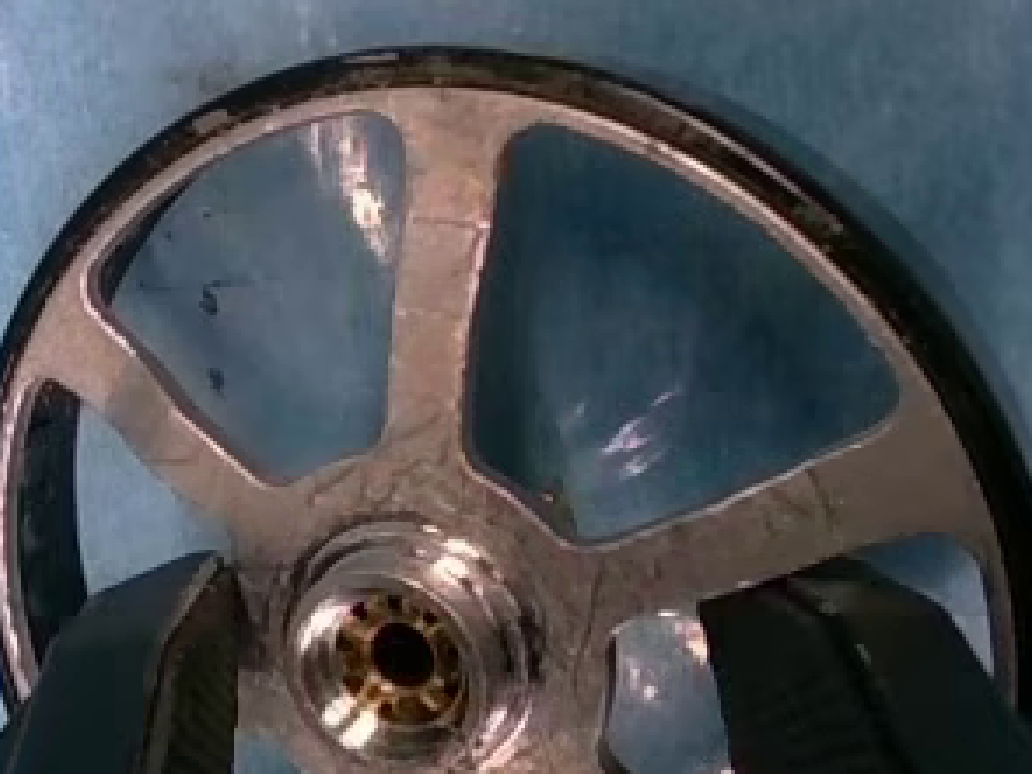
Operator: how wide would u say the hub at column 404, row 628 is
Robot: about 1.8 centimeters
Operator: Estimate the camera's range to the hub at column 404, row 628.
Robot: about 10.2 centimeters
